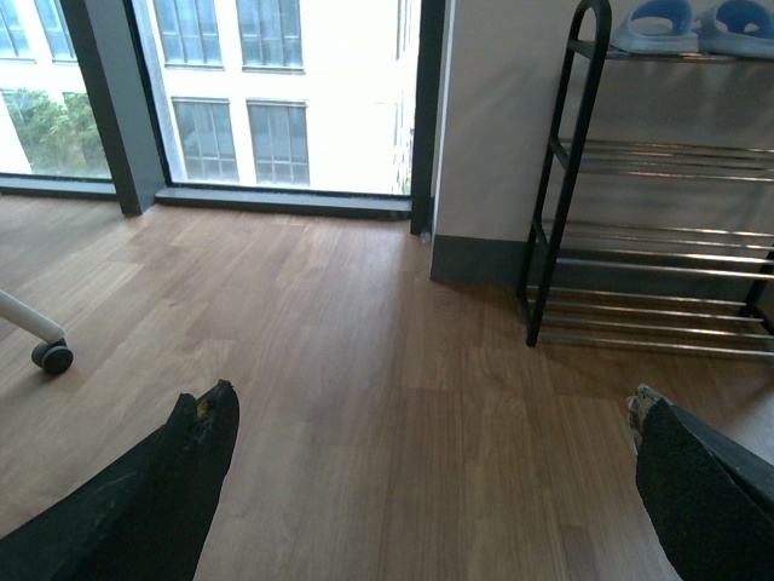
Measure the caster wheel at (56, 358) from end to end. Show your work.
Physical size ~ 6.2 cm
Endpoints: (41, 344), (66, 368)
Size in the image = sqrt((66 - 41)**2 + (368 - 344)**2) = 35 px
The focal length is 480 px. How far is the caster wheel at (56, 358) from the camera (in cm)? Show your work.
Distance = focal length * physical size / size in the image = 480 * 6.2 / 35 = 85.0 cm
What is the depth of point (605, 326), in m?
0.99
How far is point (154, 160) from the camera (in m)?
1.53
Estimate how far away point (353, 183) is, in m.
1.63
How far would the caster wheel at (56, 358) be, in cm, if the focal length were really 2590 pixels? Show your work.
Distance = focal length * physical size / size in the image = 2590 * 6.2 / 35 = 458.8 cm
